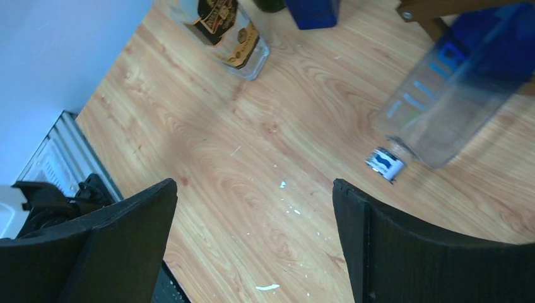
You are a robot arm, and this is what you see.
If you had to point to where the silver cap at pixel x=383, y=162 is, would you point right or left of centre?
Right.
From the wrist camera's view, on which side of the gripper, left or right, could another object sit while sharing the silver cap at pixel x=383, y=162's side?
Right.
Suppose both were swapped for identical balls at the same spots. Which ball would appear larger, the square blue-tinted wine bottle at pixel x=315, y=12 or the silver cap at pixel x=383, y=162?
The silver cap.
Assuming identical actual sizes, which would cover fewer pixels: the silver cap at pixel x=383, y=162 or the square blue-tinted wine bottle at pixel x=315, y=12?
The square blue-tinted wine bottle.
